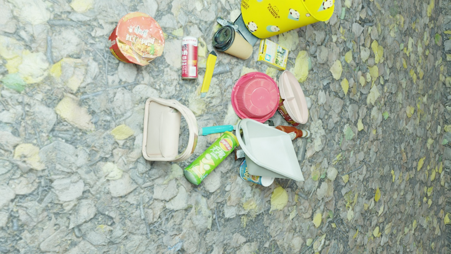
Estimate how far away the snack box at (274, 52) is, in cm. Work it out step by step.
Endpoints: (259, 48), (287, 60)
Physical span ~ 12.2 cm
Apparent span = sqrt((287 - 259)**2 + (60 - 48)**2) = 30 px
Focal length ~ 320 px
Depth = focal length * physical span / apparent span = 320 * 12.2 / 30 = 130.1 cm
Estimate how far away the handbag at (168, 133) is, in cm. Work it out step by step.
Endpoints: (170, 99), (170, 161)
Physical span ~ 17.7 cm
Apparent span = 161 - 99 = 62 px
Depth = focal length * physical span / apparent span = 320 * 17.7 / 62 = 91.4 cm
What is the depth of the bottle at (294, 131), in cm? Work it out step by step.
Endpoints: (275, 127), (310, 132)
Physical span ~ 15.1 cm
Apparent span = sqrt((310 - 275)**2 + (132 - 127)**2) = 35 px
Depth = focal length * physical span / apparent span = 320 * 15.1 / 35 = 138.1 cm
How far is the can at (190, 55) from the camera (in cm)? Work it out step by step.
Endpoints: (189, 36), (189, 78)
Physical span ~ 13.6 cm
Apparent span = 78 - 36 = 42 px
Depth = focal length * physical span / apparent span = 320 * 13.6 / 42 = 103.6 cm
